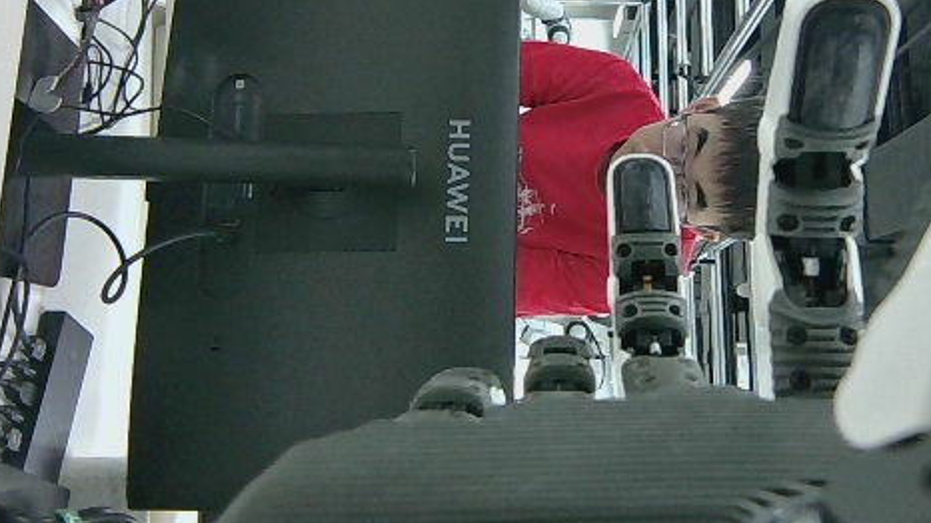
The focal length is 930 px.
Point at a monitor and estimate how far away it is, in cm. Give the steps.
Location: (352, 34)
Edges: (150, 205), (513, 212)
Apparent size = √((513 - 150)² + (212 - 205)²) = 363 px
True size ≈ 32.3 cm
Depth = focal length × true size / apparent size = 930 × 32.3 / 363 = 82.8 cm
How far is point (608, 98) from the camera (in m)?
1.44
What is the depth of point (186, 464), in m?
0.76
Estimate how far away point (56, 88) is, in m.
0.76
